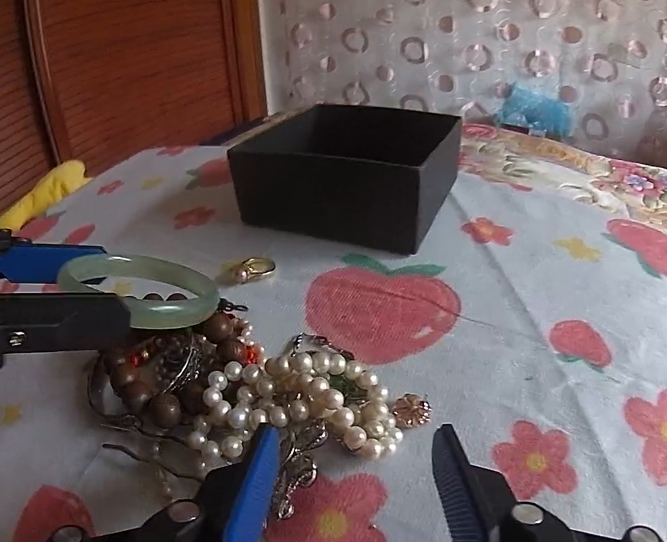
<question>Which of the spot at pixel x=307, y=72 and the spot at pixel x=608, y=205 is the camera farther from?</question>
<answer>Seen from the camera, of the spot at pixel x=307, y=72 and the spot at pixel x=608, y=205 the further one is the spot at pixel x=307, y=72.</answer>
<question>What's the distance to the pearls seen at x=292, y=398 from the camera position?</question>
<answer>The depth of the pearls seen at x=292, y=398 is 0.14 metres.</answer>
<question>what depth is the spot at pixel x=465, y=25 at</question>
<answer>The spot at pixel x=465, y=25 lies at roughly 1.66 metres from the camera.</answer>
<question>How far away does the spot at pixel x=344, y=168 sit from the point where this was shot?</question>
<answer>The distance from the camera to the spot at pixel x=344, y=168 comes out to 0.22 metres.</answer>
<question>Tell me how far into the scene the spot at pixel x=554, y=78 sits, measured from the camera.</question>
<answer>The estimated depth of the spot at pixel x=554, y=78 from the camera is 1.62 metres.</answer>
<question>Tell me the distance from the camera to the spot at pixel x=595, y=160.</question>
<answer>Along the camera's viewing axis, the spot at pixel x=595, y=160 is 1.10 metres out.</answer>
